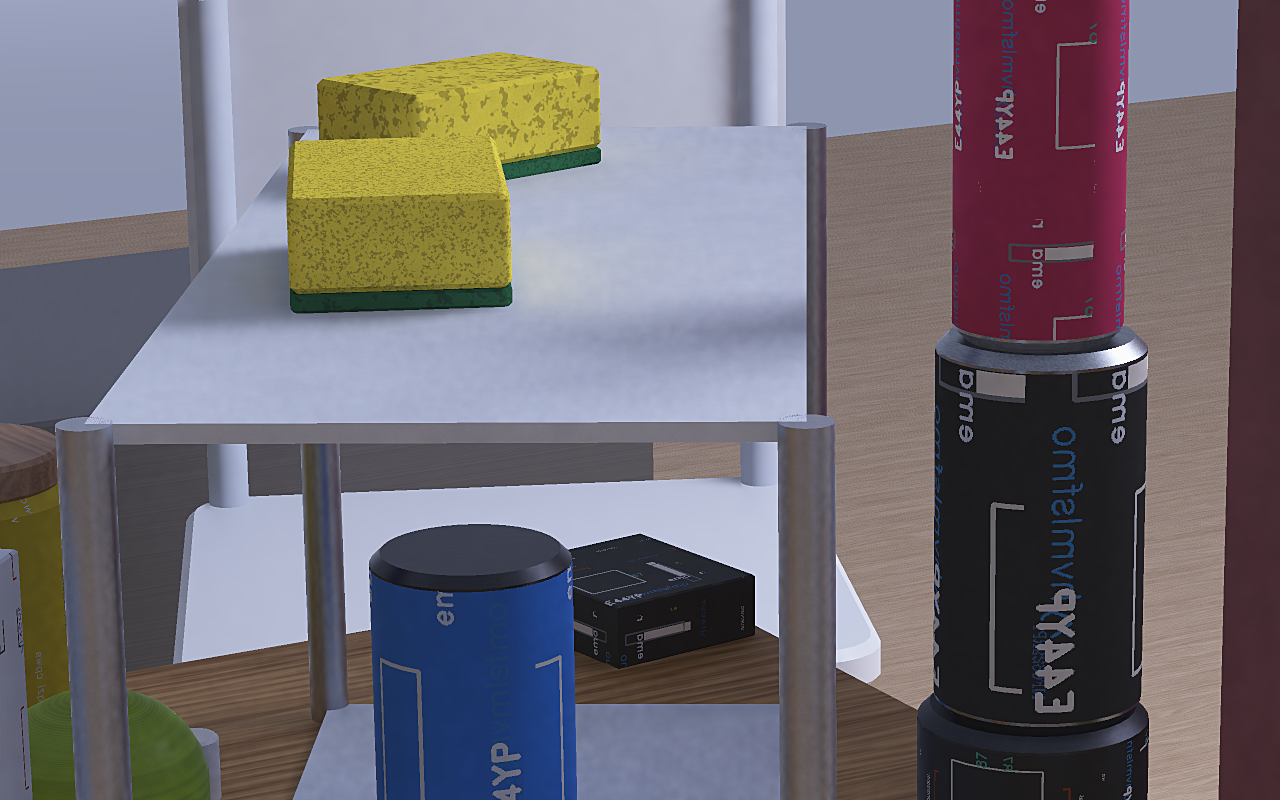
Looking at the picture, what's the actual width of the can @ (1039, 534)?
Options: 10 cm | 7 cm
7 cm

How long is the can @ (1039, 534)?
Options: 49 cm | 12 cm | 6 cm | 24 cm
12 cm

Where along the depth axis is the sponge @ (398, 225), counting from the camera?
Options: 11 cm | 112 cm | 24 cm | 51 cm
112 cm

